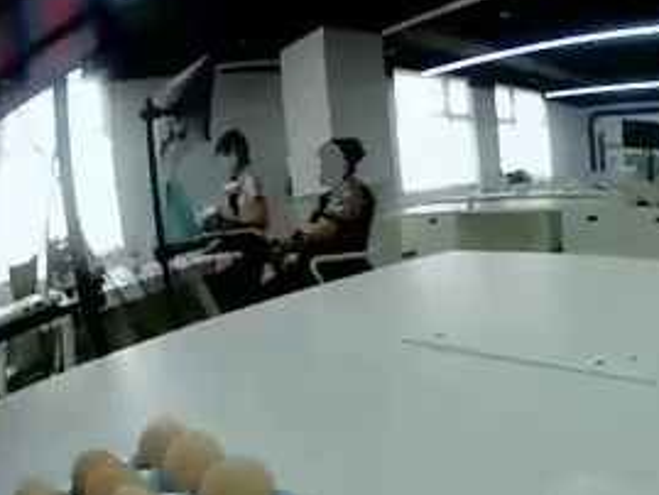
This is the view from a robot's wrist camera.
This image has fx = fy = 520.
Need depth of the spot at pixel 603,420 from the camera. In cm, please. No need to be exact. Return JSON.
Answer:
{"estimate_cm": 31}
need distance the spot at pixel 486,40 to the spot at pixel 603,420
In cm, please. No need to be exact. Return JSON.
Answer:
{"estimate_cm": 571}
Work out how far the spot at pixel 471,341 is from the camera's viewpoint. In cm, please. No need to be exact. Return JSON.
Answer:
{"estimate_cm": 54}
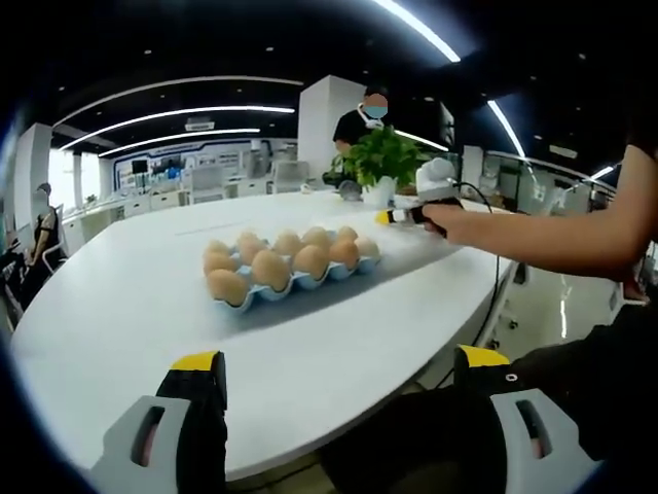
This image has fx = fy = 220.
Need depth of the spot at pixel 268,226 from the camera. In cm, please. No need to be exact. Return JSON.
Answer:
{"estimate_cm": 56}
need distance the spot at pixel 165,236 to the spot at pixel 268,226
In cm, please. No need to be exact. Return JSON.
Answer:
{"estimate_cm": 32}
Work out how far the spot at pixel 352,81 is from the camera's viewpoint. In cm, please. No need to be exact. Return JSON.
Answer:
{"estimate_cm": 295}
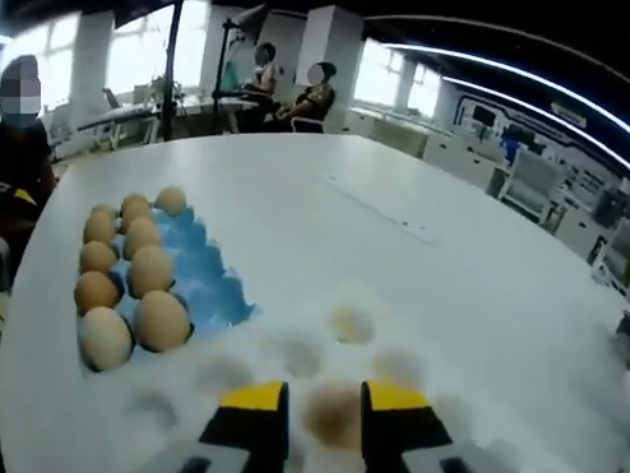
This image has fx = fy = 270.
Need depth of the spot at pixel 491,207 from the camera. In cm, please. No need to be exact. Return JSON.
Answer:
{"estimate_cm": 67}
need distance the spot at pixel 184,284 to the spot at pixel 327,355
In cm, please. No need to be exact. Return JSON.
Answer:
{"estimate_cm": 12}
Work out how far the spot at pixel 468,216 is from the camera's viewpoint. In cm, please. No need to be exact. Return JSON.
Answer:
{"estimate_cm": 55}
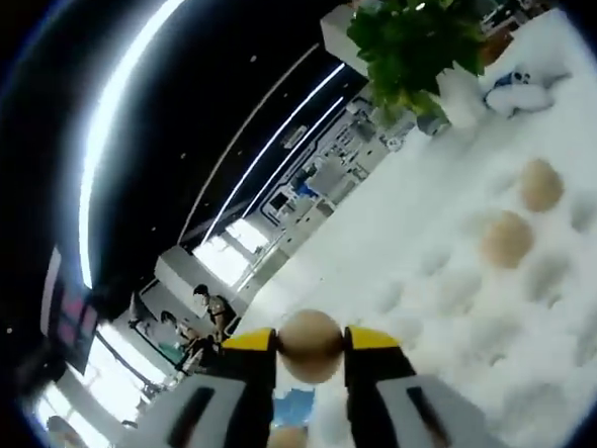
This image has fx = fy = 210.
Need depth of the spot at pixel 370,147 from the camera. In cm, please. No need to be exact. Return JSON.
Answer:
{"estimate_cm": 241}
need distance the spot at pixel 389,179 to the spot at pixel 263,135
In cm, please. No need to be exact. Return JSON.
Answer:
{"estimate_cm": 439}
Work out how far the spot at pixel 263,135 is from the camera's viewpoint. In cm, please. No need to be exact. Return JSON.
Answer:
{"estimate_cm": 444}
